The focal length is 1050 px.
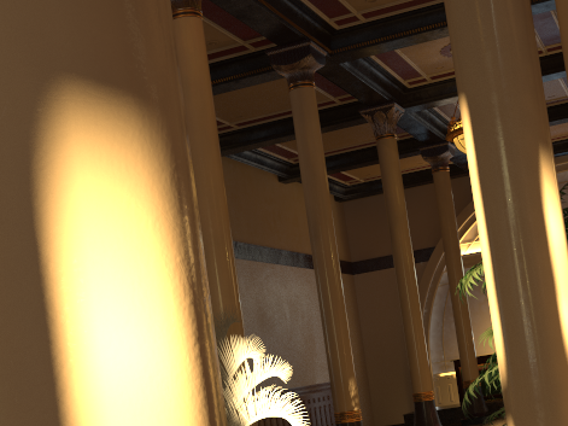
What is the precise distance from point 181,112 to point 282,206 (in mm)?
22446

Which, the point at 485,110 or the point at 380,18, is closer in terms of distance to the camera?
the point at 485,110

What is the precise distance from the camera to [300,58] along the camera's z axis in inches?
563

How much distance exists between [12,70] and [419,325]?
55.9ft

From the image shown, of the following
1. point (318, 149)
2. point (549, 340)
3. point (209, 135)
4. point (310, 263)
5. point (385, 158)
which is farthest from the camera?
point (310, 263)

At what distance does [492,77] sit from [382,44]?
10854mm

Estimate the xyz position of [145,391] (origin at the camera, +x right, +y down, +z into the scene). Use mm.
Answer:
(-119, 157, 921)

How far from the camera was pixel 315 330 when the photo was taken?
2398 cm

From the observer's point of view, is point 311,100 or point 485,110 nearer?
point 485,110

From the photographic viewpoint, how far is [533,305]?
406 centimetres

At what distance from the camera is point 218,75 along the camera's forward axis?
15.7 meters

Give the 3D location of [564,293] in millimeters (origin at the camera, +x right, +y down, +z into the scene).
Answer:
(1124, 319, 4090)

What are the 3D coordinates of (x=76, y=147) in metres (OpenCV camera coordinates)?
(-0.18, -0.05, 0.93)

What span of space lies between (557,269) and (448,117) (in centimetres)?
1726

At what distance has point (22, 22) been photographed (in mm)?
940

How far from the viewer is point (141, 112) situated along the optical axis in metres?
0.99

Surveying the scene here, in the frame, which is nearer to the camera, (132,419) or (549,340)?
(132,419)

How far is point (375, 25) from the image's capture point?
48.7 feet

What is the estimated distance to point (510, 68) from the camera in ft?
13.8

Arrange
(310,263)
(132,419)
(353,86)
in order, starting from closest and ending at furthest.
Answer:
1. (132,419)
2. (353,86)
3. (310,263)

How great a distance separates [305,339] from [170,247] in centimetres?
2249

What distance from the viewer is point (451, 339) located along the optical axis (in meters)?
26.1

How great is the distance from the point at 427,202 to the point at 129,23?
85.7ft
